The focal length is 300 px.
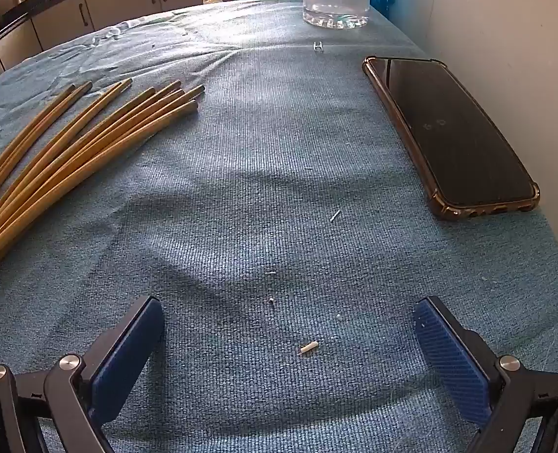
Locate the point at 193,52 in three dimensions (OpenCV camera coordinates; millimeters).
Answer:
(-84, -167, 247)

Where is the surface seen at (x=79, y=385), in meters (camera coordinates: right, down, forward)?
(-0.053, 0.043, 0.059)

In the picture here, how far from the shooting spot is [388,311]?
0.112m

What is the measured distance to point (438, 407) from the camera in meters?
0.087

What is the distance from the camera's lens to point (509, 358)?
0.062 m

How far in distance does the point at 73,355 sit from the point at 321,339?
86 millimetres

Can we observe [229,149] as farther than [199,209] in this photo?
Yes

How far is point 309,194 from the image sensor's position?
0.146m

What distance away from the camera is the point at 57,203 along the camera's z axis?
0.150 m

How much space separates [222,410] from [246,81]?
0.211 metres

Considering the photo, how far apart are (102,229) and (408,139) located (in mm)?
179

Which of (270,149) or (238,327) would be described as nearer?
(238,327)

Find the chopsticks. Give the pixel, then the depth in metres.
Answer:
[65,162], 0.165 metres

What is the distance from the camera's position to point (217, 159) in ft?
0.531

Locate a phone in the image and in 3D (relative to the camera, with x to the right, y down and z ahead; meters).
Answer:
(447,133), at (0.105, -0.057, 0.160)

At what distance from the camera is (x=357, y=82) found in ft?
0.674

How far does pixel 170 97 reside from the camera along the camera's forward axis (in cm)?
19.2

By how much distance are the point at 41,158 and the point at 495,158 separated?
30.9cm

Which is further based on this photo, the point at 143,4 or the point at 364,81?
the point at 143,4
